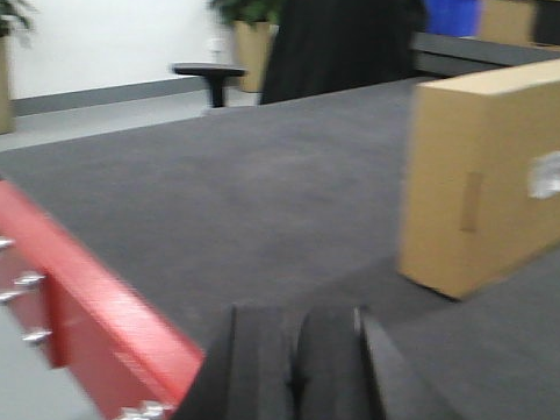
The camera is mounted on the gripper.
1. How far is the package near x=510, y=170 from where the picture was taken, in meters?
around 0.415 meters
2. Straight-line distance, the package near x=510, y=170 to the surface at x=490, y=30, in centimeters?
around 88.5 centimeters
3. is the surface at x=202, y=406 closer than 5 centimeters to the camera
no
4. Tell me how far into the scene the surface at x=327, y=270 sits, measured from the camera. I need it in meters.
around 0.475 meters
